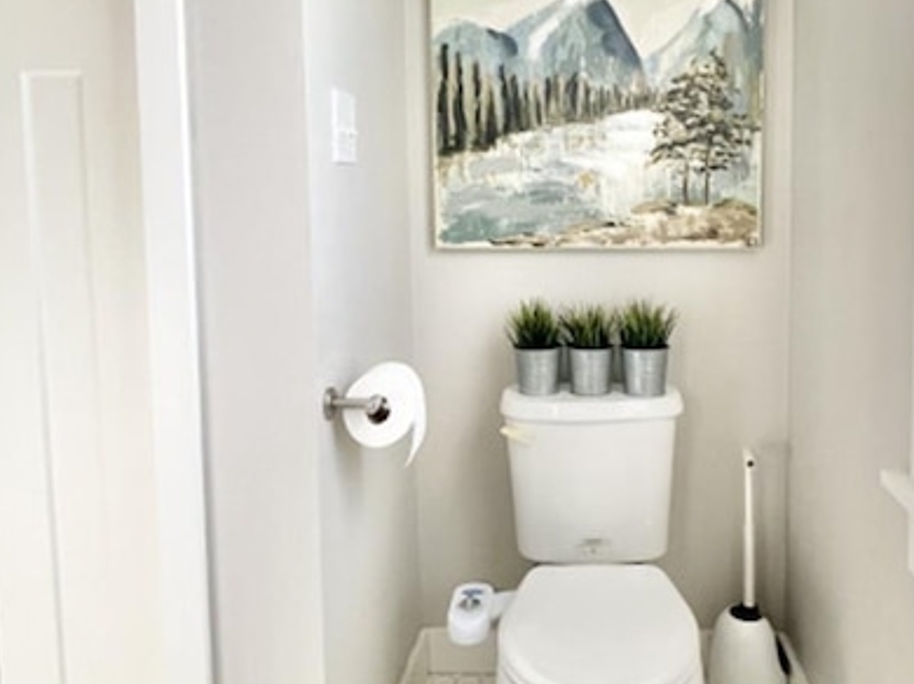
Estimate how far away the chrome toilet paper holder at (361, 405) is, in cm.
135.4
